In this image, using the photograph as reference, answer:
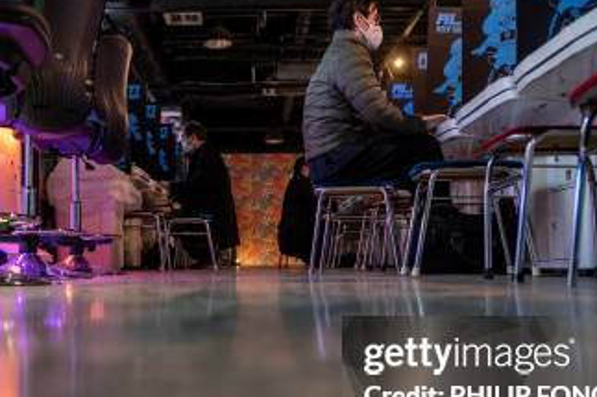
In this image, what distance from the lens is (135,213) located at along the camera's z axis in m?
6.42

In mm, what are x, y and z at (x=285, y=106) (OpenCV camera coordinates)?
(-295, -1934, 15375)

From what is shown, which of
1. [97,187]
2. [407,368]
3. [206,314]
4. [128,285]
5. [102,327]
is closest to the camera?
[407,368]

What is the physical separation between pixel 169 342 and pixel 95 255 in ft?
18.7

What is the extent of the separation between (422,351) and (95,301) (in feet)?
3.50

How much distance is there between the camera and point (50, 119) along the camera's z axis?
2990mm

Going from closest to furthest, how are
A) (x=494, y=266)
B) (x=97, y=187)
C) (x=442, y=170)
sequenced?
1. (x=442, y=170)
2. (x=494, y=266)
3. (x=97, y=187)

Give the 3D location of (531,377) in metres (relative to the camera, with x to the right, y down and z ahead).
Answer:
(0.16, 0.12, 0.51)

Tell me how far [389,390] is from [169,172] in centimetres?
1207

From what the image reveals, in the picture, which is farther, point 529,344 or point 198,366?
point 529,344

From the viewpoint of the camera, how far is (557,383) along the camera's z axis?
0.49 m

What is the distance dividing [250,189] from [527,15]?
1401 centimetres

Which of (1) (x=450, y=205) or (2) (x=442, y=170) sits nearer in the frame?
(2) (x=442, y=170)

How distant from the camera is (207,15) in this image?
1055 cm

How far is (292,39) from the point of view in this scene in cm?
1156

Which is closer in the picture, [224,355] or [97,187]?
[224,355]

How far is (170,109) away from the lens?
14127 mm

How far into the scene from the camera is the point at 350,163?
378 cm

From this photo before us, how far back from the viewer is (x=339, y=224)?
23.0 ft

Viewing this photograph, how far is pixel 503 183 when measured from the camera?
12.7ft

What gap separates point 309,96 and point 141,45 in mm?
6074

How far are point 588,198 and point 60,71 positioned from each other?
9.44 feet

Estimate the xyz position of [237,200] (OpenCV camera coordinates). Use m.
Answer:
(-1.52, 0.05, 17.77)
